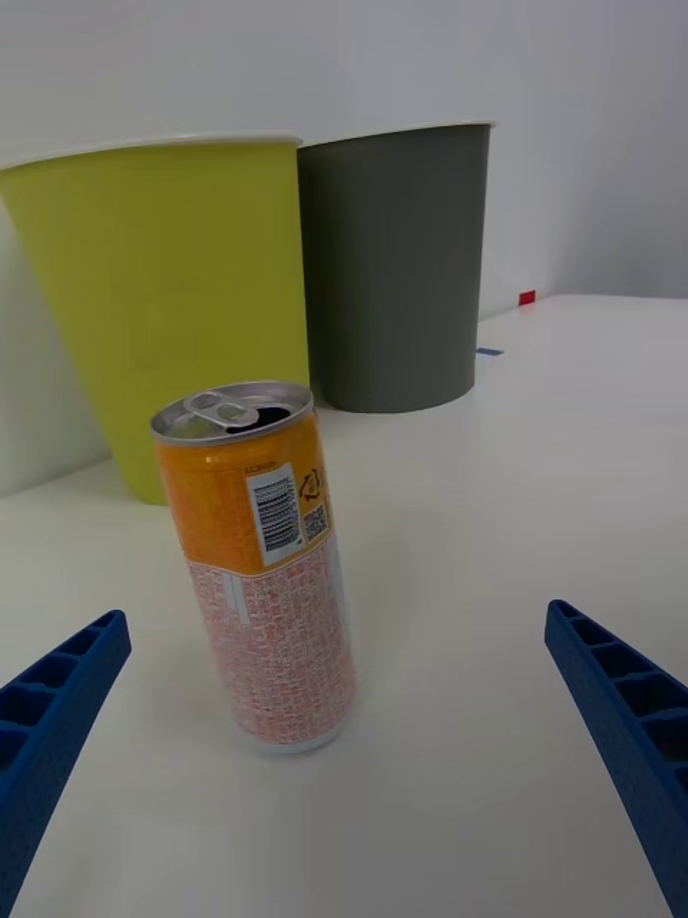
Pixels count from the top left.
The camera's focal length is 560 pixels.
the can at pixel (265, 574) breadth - 5 cm
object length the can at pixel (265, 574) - 14 cm
